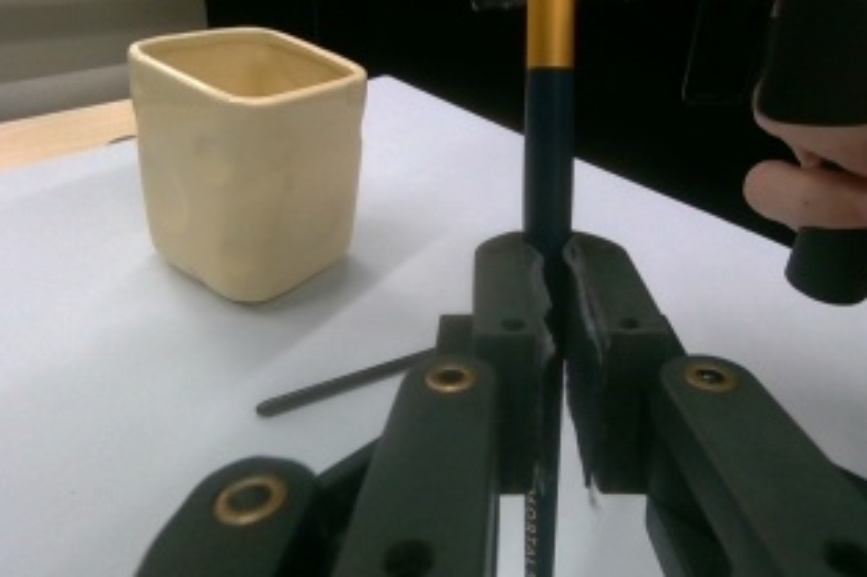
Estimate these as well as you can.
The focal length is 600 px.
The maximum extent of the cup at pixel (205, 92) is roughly 14 centimetres.
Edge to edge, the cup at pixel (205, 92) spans 10 centimetres.
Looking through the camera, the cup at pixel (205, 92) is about 23 centimetres away.
